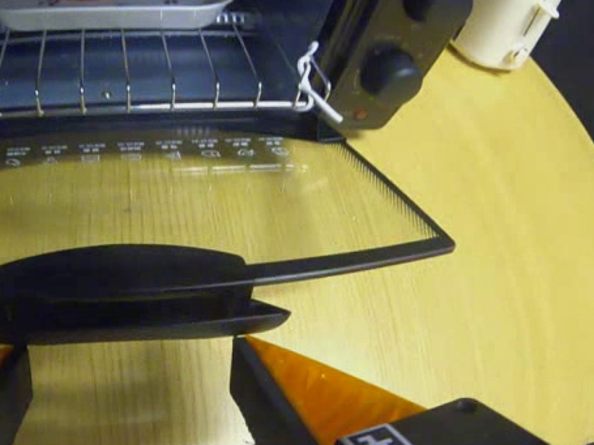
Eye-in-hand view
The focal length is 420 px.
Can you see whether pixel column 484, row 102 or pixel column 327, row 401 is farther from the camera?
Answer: It would be pixel column 484, row 102.
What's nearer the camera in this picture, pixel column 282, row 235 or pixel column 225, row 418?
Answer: Pixel column 225, row 418, I think.
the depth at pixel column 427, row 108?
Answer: Looks like 37.7 centimetres.
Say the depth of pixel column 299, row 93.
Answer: Pixel column 299, row 93 sits about 24.0 centimetres away.
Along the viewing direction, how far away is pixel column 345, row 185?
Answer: That's 28.3 centimetres.
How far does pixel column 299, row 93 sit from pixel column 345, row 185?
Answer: Estimated: 7.8 centimetres.
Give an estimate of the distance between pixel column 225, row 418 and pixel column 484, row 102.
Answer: My estimate is 43.7 centimetres.
